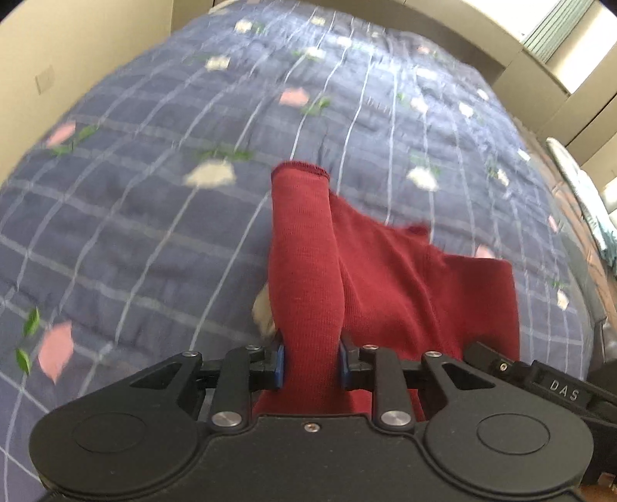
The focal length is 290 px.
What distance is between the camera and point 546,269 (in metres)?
0.399

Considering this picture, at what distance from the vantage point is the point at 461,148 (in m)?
0.463

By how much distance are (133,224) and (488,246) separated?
1.432 ft

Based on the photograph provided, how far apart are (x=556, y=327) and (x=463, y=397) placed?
0.465 metres

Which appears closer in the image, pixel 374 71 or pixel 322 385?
pixel 322 385

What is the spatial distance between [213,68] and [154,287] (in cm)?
37.8

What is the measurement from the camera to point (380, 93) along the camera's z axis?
48.9 cm

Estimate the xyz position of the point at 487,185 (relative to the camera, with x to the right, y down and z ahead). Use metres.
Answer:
(0.312, -0.143, 0.435)

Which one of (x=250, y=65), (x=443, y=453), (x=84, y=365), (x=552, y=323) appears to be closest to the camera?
(x=443, y=453)

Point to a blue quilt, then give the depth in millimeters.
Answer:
(154, 193), 248 millimeters

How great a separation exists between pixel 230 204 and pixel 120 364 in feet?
0.579

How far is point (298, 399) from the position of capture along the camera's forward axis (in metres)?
0.123

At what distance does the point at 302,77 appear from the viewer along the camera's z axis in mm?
423

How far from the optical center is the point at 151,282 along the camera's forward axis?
0.213m

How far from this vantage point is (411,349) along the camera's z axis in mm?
205

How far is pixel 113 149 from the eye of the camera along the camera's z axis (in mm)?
251

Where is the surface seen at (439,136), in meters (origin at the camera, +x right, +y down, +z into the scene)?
(0.237, -0.244, 0.469)

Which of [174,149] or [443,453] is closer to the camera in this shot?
[443,453]

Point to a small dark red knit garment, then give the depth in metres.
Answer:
(386, 278), 0.239 metres
